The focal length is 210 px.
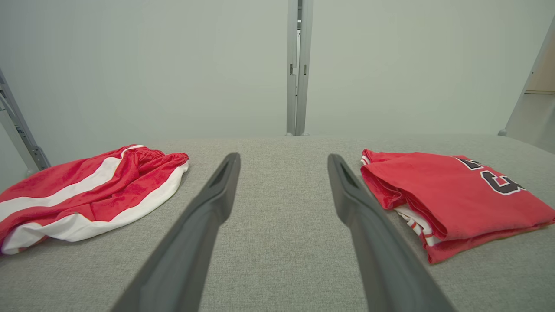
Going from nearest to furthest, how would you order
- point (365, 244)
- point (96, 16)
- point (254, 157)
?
point (365, 244) → point (254, 157) → point (96, 16)

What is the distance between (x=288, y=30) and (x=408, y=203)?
65.0 centimetres

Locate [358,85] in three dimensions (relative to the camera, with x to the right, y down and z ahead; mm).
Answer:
(308, -242, 804)

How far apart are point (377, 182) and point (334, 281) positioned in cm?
15.8

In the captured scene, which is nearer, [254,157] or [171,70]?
[254,157]

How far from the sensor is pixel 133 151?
38.0cm

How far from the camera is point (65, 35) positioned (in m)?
0.645

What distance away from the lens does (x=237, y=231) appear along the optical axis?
26.2 centimetres

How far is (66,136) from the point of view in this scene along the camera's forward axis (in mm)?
797

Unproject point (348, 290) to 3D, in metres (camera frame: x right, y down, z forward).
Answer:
(0.070, 0.140, 0.205)

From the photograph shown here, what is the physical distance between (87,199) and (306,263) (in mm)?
309

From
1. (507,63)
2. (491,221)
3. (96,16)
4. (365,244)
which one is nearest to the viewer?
(365,244)

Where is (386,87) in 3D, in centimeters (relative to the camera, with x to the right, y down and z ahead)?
(41.9, -23.8, 81.5)

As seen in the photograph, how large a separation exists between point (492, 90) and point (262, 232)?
1145 mm

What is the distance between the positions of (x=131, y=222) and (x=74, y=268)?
0.236 ft

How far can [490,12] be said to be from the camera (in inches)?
28.06

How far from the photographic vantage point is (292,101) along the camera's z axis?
2.669ft

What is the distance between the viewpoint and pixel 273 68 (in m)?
0.753

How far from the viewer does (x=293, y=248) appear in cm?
24.2

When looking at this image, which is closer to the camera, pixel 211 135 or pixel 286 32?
pixel 286 32

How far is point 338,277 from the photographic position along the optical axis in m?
0.215

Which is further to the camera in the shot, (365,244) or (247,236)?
(247,236)

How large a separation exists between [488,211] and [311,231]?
0.219 metres
